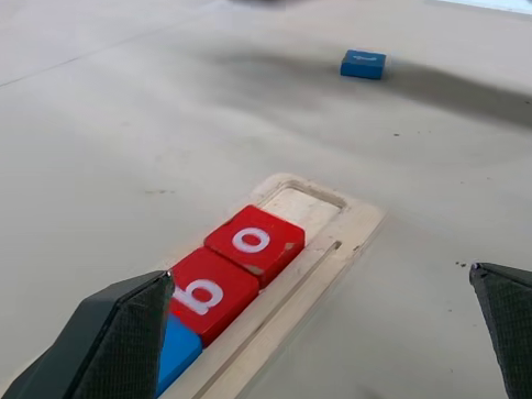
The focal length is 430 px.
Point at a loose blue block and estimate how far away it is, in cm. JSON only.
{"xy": [362, 65], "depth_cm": 32.0}
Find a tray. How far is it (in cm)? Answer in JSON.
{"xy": [297, 280], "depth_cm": 17.4}
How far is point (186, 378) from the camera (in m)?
0.139
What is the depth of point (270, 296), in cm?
16.7
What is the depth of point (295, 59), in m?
0.357
